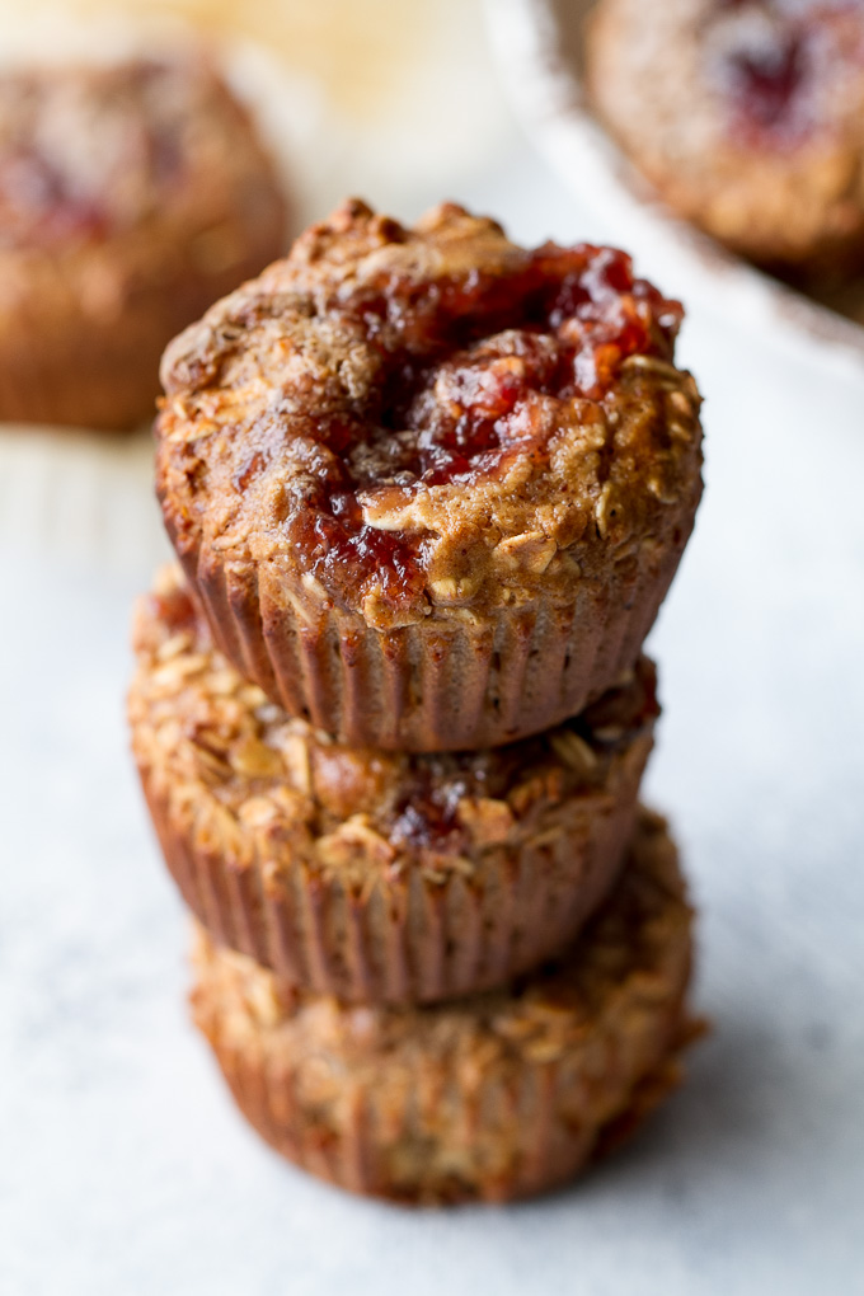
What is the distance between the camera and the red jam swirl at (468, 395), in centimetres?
30.6 centimetres
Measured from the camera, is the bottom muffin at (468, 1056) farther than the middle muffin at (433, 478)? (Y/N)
Y
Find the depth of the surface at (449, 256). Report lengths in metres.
0.319 metres
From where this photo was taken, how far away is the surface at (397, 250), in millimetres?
320 millimetres
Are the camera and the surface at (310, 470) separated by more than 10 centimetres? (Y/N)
Y
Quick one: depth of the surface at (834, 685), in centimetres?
46.7 centimetres
